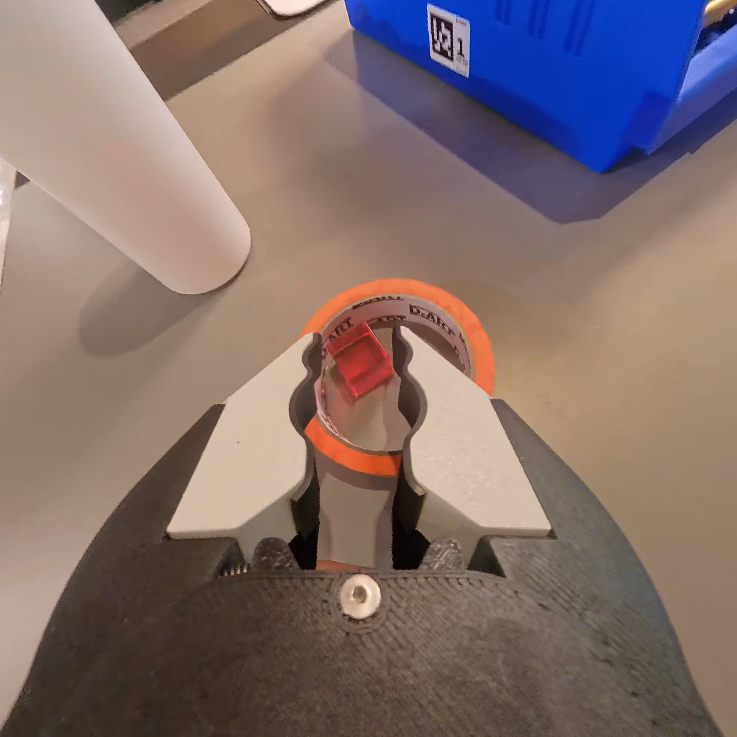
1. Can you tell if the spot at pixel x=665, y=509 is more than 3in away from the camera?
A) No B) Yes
B) Yes
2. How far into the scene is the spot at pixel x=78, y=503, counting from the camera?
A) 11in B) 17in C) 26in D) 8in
D) 8in
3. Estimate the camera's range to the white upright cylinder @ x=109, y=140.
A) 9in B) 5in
B) 5in
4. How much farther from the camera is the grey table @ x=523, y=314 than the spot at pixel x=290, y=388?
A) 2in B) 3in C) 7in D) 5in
B) 3in
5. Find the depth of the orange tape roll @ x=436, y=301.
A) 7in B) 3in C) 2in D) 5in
A) 7in
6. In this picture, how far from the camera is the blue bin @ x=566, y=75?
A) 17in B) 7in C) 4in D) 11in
B) 7in
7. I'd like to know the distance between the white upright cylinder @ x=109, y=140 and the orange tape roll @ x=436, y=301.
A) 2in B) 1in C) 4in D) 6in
D) 6in
